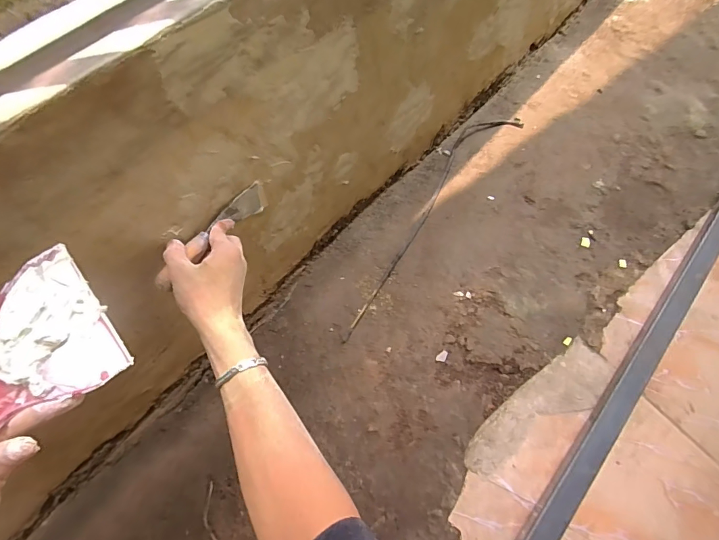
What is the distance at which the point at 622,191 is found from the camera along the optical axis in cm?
81.3

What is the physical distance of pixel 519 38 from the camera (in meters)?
0.895

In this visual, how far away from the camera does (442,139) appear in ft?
2.933

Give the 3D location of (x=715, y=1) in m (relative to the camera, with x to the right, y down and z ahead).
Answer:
(0.989, -0.743, 1.081)

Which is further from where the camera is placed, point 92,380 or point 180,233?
point 180,233

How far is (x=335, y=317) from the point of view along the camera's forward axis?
0.704 m

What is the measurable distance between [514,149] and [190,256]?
0.745 metres

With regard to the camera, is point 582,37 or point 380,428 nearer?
point 380,428

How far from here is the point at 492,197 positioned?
81.3 cm

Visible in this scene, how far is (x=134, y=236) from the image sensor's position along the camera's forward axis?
42.1cm

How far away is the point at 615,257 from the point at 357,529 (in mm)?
676

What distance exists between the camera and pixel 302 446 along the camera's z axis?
347mm

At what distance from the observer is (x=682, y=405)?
1.959ft

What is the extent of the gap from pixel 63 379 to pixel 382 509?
0.461m

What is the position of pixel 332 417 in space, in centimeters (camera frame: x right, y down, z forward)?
(-4.3, 23.2, 61.4)

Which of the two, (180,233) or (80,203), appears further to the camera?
(180,233)

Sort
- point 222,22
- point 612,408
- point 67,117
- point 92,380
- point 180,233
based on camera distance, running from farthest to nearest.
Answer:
point 612,408 > point 180,233 > point 222,22 > point 67,117 > point 92,380

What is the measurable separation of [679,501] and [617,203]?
1.756ft

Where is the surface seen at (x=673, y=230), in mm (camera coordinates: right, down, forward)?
(604, -76, 750)

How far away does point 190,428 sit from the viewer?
0.636 metres

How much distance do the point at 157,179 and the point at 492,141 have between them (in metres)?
0.744

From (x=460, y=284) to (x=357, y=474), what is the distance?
36.2 centimetres

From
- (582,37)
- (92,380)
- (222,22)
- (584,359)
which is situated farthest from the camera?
(582,37)
